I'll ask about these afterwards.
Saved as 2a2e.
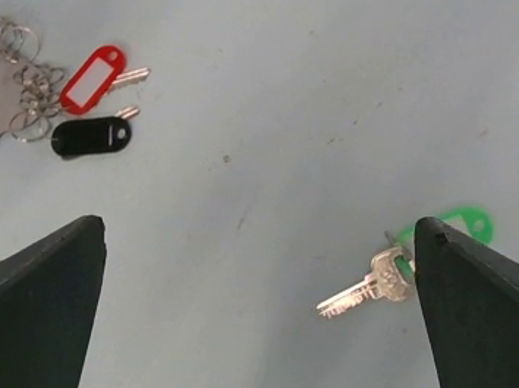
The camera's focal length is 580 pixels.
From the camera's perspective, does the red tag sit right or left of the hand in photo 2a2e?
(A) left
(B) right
(A)
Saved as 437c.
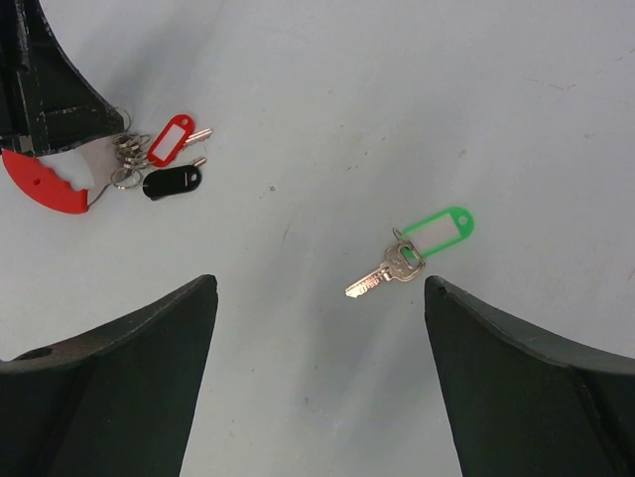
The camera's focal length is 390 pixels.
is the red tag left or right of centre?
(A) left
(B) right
(A)
